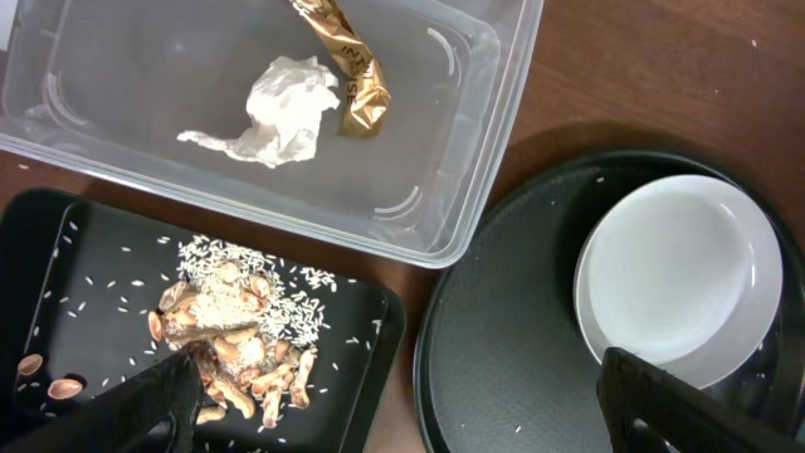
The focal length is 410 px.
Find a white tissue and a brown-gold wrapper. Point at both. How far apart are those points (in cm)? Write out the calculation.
White tissue: pixel (289, 100), depth ≈ 26.1 cm
Brown-gold wrapper: pixel (367, 93), depth ≈ 28.5 cm
Gap across the image ≈ 4.9 cm
Depth gap = 28.5 - 26.1 = 2.4 cm
Total distance = √(gap across the image² + depth gap²) = √(4.9² + 2.4²) = 5.5 cm
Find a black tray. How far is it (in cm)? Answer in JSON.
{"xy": [505, 363], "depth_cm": 35.1}
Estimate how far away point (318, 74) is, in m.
0.27
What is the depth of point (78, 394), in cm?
30.9
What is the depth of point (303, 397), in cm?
32.9
